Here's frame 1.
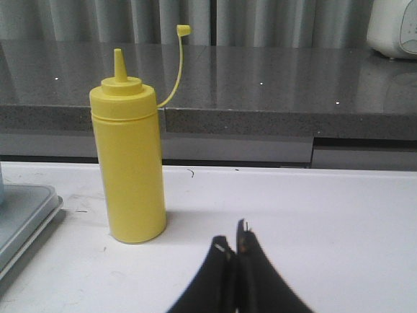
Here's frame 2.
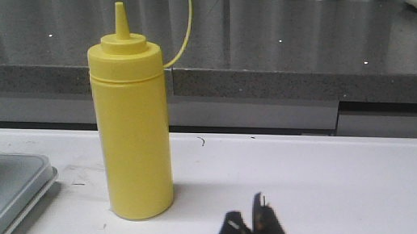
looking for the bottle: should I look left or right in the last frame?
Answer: left
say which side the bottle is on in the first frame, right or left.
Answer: left
